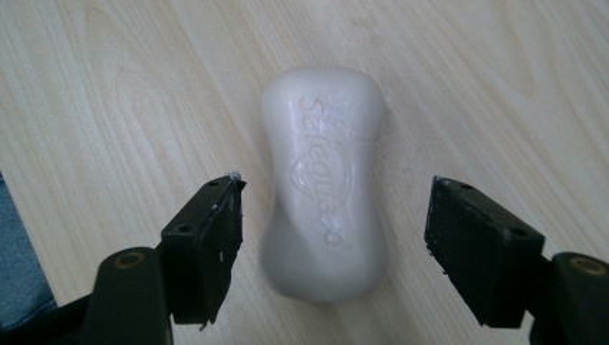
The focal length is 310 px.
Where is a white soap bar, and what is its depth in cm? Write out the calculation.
Pixel: (323, 108)
Opposite edges: (323, 68), (323, 301)
Span in the image = 301 - 68 = 233 px
True span ≈ 9.0 cm
Distance from the camera = focal length · true span / span in the image = 310 · 9.0 / 233 = 12.0 cm
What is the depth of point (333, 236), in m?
0.112
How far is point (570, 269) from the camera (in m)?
0.061
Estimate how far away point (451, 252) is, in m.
0.086
